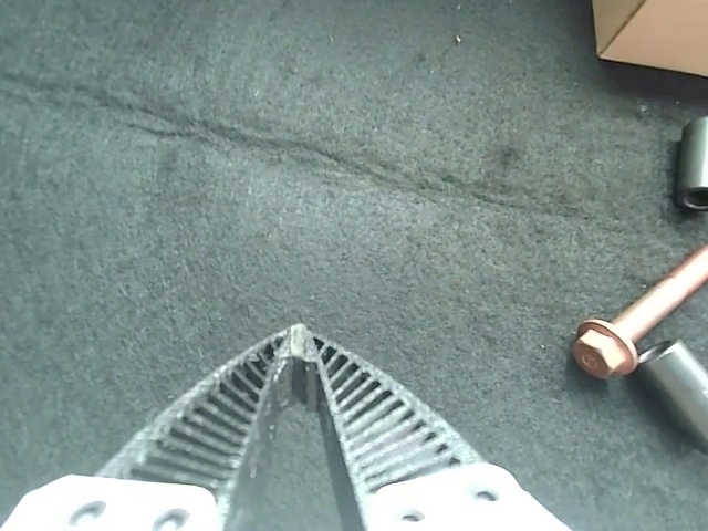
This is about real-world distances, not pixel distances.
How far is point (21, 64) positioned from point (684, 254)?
9.71 inches

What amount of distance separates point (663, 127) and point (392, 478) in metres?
0.191

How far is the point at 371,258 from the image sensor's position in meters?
0.164

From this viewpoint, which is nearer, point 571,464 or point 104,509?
point 104,509

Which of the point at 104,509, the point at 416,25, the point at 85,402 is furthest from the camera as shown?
the point at 416,25

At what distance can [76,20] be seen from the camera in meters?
0.188

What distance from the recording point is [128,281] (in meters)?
0.155

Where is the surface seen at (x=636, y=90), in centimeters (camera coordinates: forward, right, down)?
(20.7, 12.0, -7.0)

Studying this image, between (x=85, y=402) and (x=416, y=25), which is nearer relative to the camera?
(x=85, y=402)

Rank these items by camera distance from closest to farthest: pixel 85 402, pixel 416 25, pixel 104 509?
pixel 104 509 < pixel 85 402 < pixel 416 25

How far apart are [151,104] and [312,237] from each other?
0.076 metres

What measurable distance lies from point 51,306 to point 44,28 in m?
0.109

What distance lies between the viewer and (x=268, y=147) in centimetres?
17.6

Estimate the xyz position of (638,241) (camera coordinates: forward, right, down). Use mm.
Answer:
(179, 105, -6)

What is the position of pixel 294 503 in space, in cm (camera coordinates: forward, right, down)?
(13.8, -1.4, 6.7)

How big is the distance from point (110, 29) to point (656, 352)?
0.219m

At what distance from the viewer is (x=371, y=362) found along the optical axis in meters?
0.153

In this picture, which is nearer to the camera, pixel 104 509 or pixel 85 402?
pixel 104 509

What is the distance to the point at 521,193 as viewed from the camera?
180mm

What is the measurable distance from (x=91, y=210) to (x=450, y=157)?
0.124 meters

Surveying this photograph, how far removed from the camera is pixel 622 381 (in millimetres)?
160

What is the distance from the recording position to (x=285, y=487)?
13.9 centimetres

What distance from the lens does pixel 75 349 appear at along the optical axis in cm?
14.7
